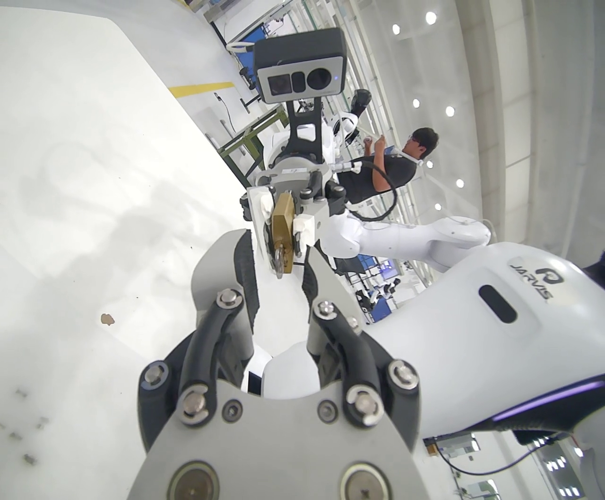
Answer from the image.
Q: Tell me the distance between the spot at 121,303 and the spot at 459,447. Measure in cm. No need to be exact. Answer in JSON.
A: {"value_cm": 595}
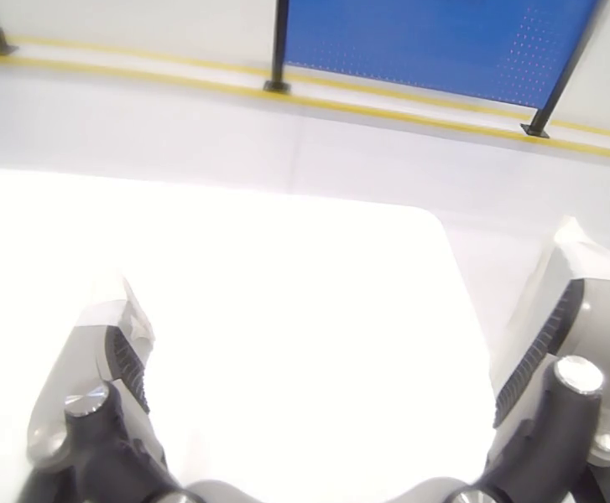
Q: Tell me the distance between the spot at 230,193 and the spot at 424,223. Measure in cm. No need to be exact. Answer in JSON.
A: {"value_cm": 22}
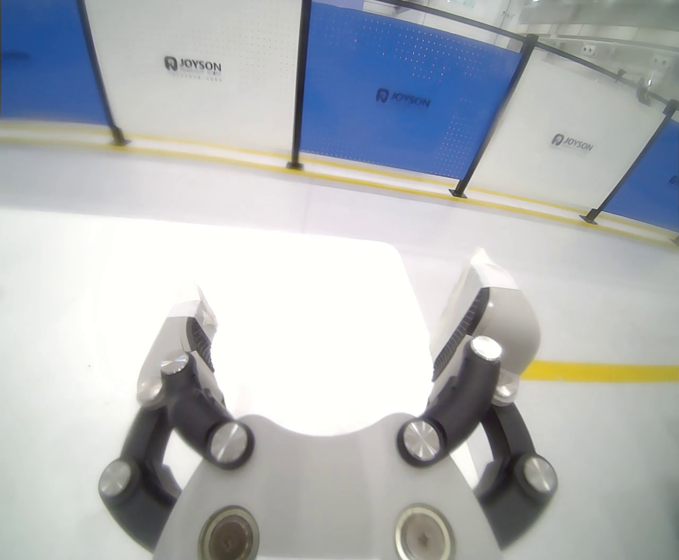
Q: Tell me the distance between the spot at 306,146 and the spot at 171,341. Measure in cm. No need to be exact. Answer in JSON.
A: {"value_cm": 218}
